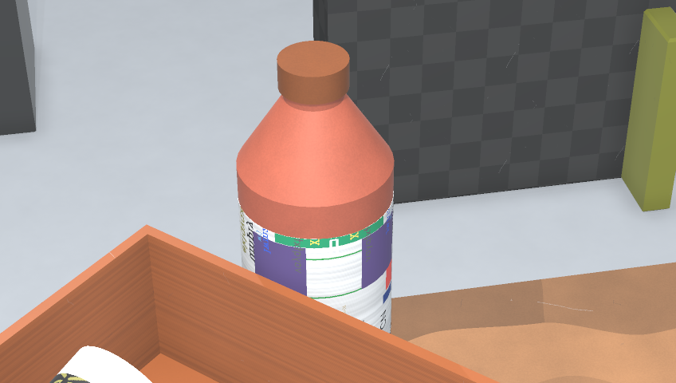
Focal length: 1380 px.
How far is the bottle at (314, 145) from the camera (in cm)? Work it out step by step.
Actual size ≈ 11.1 cm
Edge pixels: (314, 41), (314, 299)
Apparent size = 299 − 41 = 258 px
Depth = focal length × actual size / apparent size = 1380 × 11.1 / 258 = 59.4 cm
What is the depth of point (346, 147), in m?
0.574
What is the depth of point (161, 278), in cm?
63.6
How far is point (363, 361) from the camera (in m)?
0.580
